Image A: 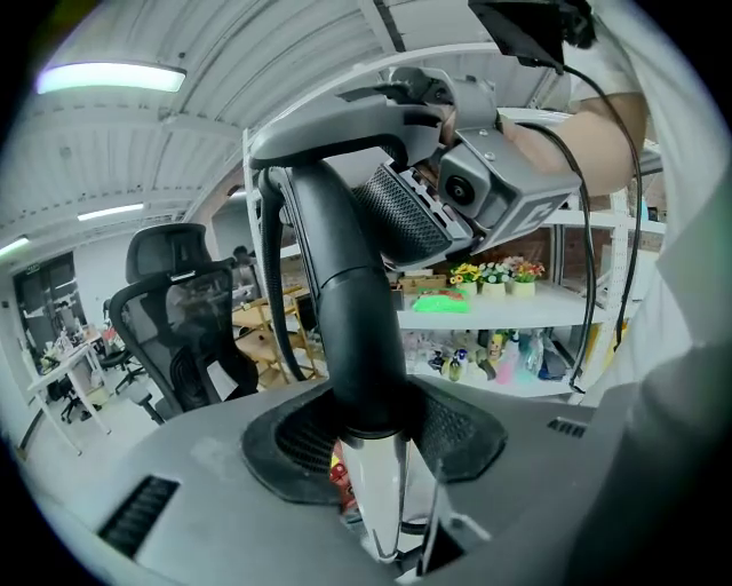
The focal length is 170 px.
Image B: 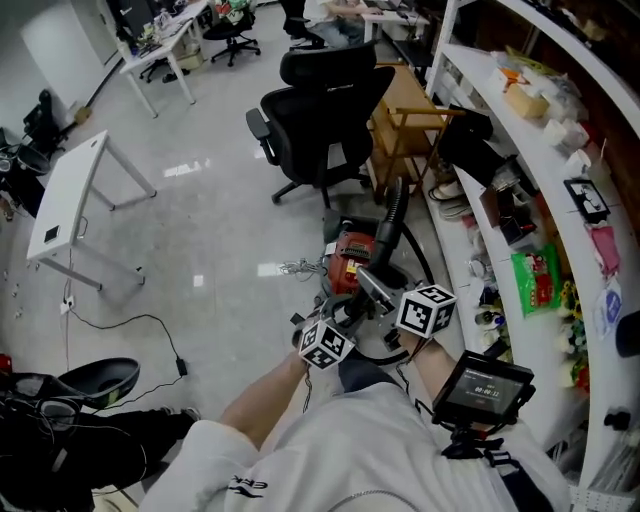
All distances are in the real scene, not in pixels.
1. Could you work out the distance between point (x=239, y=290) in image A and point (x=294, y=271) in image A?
~72.1 cm
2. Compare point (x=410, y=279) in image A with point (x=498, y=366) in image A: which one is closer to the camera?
point (x=498, y=366) in image A
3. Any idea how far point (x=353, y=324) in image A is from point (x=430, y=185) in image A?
~11.6 cm
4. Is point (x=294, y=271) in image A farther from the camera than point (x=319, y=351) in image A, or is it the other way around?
point (x=294, y=271) in image A
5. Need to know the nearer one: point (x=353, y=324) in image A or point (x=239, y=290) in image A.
point (x=353, y=324) in image A
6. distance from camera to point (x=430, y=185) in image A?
~11.7 cm
